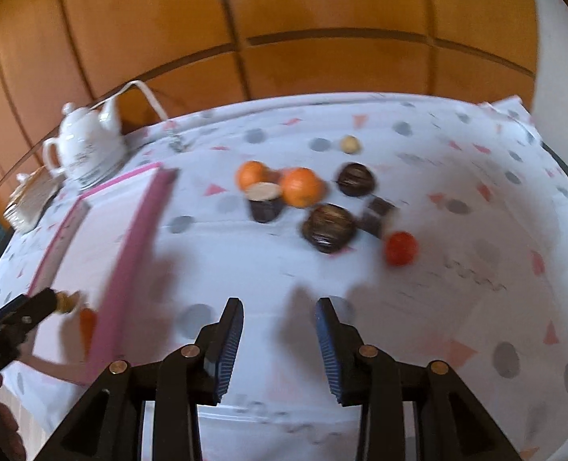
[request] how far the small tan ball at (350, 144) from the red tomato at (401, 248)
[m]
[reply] About 0.183 m.
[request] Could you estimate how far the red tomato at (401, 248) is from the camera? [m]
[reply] About 0.177 m.
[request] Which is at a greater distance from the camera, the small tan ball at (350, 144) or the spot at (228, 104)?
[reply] The spot at (228, 104).
